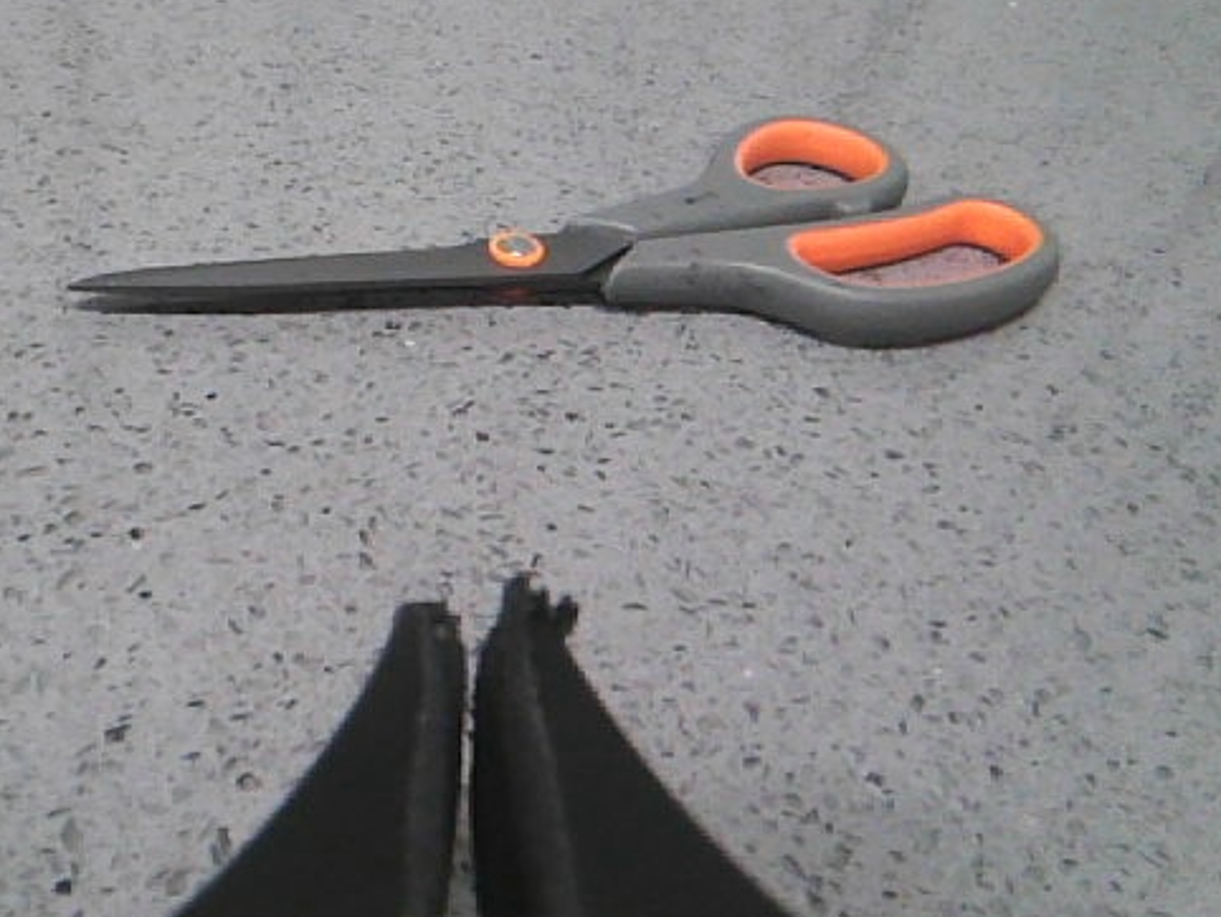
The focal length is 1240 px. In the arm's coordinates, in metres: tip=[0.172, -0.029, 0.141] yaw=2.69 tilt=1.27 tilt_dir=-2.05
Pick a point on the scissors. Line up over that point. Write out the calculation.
Scissors: at (680, 246)
Spot straight below the gripper: (426, 909)
Offset right in the image ≈ 0.045 m
Offset up in the image ≈ 0.134 m
Image right, in the arm's axes = (cos(yaw), sin(yaw)) = (cos(2.69), sin(2.69)) = (-0.900, 0.436)
Image up, in the arm's axes = (-sin(yaw), cos(yaw)) = (-0.436, -0.900)
Move = offset right * image right + offset up * image up = 0.045 * (-0.900, 0.436) + 0.134 * (-0.436, -0.900) = (-0.099, -0.101) m
Goal = tip + move = (0.172, -0.029) + (-0.099, -0.101) = (0.073, -0.130) m
Length of the move = sqrt((-0.099)^2 + (-0.101)^2) = 0.141 m
Lined up to begin with (within 0.02 m)? 0.141 >= 0.02, so no
